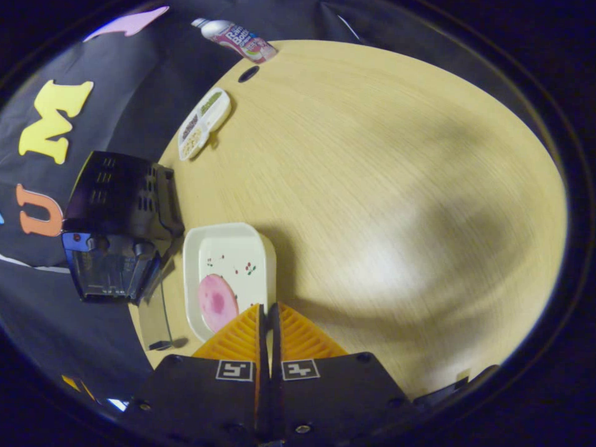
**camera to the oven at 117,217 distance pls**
19.5 centimeters, roughly.

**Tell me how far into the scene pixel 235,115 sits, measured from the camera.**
Around 25.8 centimeters.

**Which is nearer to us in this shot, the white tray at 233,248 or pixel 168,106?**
The white tray at 233,248, by the look of it.

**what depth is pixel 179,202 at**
It's 31.3 centimeters away.

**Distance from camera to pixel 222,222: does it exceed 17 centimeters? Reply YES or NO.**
YES

